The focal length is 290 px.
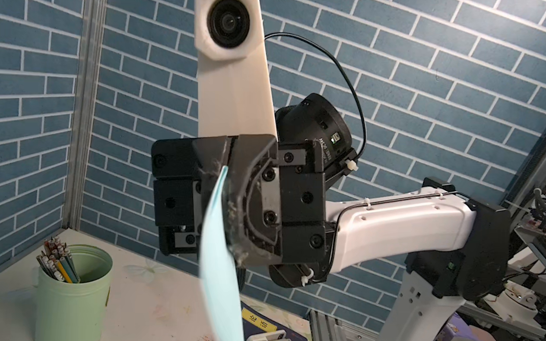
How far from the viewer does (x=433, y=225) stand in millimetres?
341

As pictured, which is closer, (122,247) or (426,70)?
(426,70)

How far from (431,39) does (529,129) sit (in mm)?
275

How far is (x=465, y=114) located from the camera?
673 millimetres

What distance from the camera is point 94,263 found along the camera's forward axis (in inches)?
18.69

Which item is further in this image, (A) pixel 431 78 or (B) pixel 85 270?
(A) pixel 431 78

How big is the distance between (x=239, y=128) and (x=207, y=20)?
0.169ft

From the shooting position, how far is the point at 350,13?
625 millimetres

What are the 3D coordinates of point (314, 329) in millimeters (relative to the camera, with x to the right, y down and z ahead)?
(101, 380, 737)

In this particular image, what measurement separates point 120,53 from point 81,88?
12.2 centimetres

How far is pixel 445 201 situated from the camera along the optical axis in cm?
36.1

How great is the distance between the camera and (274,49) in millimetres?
644

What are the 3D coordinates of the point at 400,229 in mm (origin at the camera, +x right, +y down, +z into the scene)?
(132, 60, 324)

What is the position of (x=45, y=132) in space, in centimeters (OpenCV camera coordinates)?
(-50.3, -7.8, 58.5)

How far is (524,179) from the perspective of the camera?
2.269 ft

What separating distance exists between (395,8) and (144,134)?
0.600 meters

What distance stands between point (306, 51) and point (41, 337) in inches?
27.37

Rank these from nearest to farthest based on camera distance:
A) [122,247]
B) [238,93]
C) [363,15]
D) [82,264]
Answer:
[238,93], [82,264], [363,15], [122,247]

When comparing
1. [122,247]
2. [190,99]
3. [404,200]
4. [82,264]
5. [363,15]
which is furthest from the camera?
[122,247]

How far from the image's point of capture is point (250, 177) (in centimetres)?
13.2

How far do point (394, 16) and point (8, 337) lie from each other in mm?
895

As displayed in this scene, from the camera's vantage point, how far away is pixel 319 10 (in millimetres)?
625

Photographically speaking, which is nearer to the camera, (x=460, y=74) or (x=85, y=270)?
(x=85, y=270)
